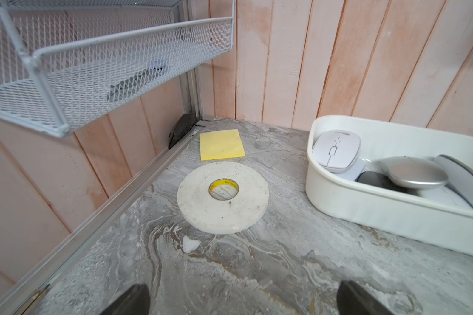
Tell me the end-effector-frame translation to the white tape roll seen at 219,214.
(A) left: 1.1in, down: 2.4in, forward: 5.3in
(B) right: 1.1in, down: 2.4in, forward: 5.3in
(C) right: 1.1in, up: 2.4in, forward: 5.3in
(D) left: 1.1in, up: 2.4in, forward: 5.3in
A
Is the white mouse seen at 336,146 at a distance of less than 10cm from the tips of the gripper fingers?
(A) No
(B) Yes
A
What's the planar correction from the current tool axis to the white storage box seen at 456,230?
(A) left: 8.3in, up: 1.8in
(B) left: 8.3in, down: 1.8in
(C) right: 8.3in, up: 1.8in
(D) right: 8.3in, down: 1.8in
D
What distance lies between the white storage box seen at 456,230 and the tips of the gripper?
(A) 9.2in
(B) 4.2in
A
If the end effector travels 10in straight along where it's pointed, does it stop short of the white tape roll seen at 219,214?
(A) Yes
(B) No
B
